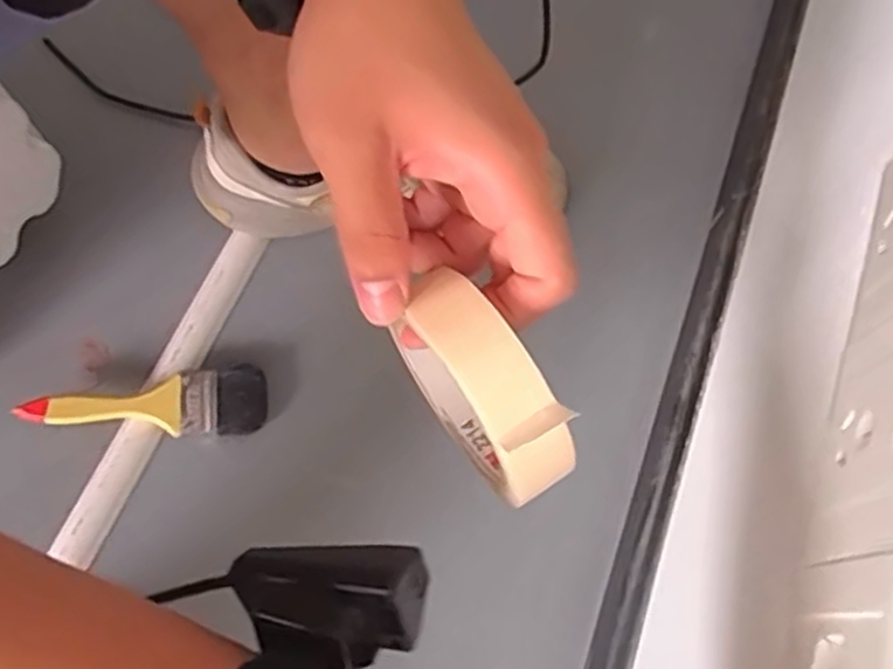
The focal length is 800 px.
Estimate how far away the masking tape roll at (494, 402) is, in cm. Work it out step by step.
Edges: (413, 281), (562, 479)
Actual size parallel to the image plane ≈ 9.6 cm
Size in the image = √((562 - 413)² + (479 - 281)²) = 248 px
Depth = focal length × actual size / size in the image = 800 × 9.6 / 248 = 31.0 cm
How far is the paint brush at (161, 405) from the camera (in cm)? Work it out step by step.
Edges: (17, 416), (266, 379)
Actual size parallel to the image plane ≈ 18.8 cm
Size in the image = √((266 - 17)² + (416 - 379)²) = 252 px
Depth = focal length × actual size / size in the image = 800 × 18.8 / 252 = 59.7 cm
